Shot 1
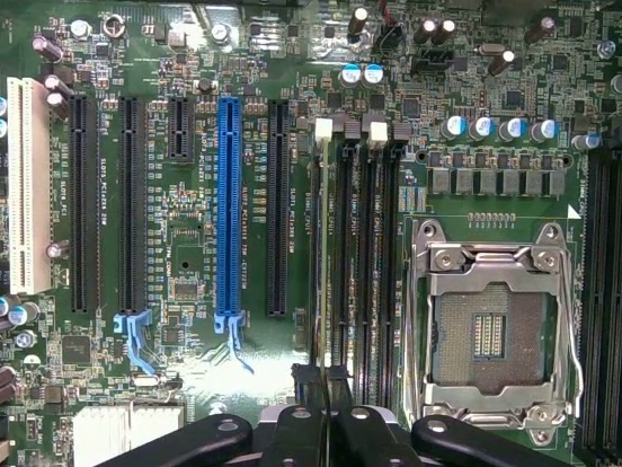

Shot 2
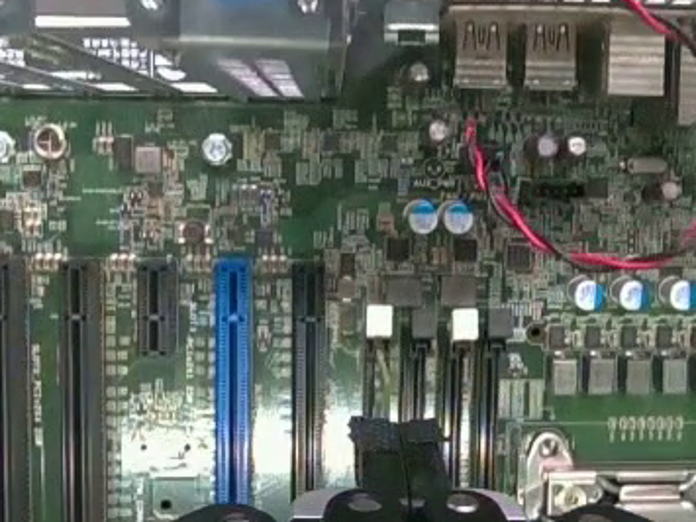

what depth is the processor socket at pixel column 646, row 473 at 220 millimeters
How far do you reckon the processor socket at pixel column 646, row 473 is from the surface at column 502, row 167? 96 millimeters
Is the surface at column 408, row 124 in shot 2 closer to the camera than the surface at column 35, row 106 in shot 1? no
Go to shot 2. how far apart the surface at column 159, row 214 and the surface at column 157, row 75 60 millimeters
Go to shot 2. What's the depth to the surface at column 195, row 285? 215 millimeters
